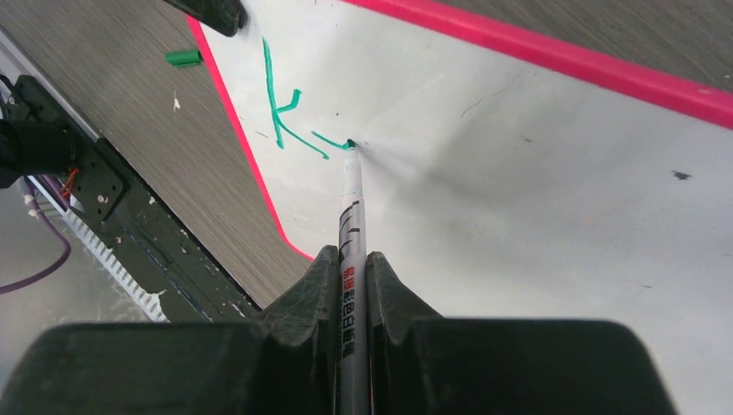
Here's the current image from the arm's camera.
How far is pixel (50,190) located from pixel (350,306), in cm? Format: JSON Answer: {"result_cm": 56}
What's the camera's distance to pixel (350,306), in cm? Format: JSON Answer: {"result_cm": 11}
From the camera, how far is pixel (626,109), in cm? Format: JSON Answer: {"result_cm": 10}
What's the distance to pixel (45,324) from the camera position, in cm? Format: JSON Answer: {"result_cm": 53}
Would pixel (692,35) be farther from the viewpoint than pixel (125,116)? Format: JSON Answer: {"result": false}
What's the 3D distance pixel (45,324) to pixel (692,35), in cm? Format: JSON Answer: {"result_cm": 79}
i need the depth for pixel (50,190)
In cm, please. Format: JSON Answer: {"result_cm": 49}
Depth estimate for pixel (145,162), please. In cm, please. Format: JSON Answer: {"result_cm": 43}
